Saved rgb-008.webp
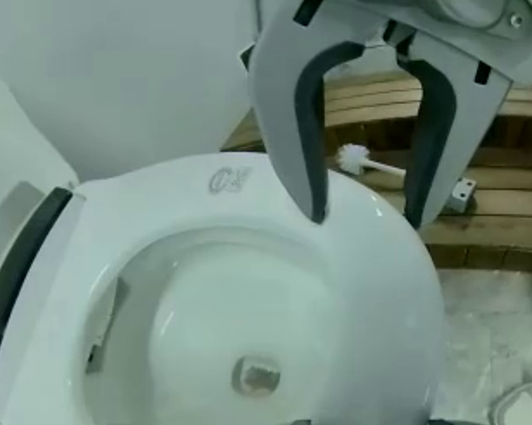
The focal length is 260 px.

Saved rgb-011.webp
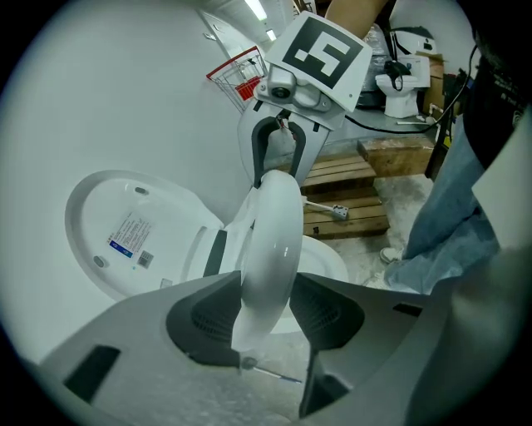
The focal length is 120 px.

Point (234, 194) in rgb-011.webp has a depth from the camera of 36.7 inches.
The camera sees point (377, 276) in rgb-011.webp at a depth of 20.7 inches.
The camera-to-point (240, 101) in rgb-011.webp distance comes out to 37.9 inches.
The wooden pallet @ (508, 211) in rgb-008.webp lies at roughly 16.4 inches from the camera.
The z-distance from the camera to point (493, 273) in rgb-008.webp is 17.0 inches.
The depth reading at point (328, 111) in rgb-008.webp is 31.8 inches.
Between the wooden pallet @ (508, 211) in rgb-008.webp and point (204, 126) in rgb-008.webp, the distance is 35.2 inches.
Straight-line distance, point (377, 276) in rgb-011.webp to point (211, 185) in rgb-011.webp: 43.9 inches.
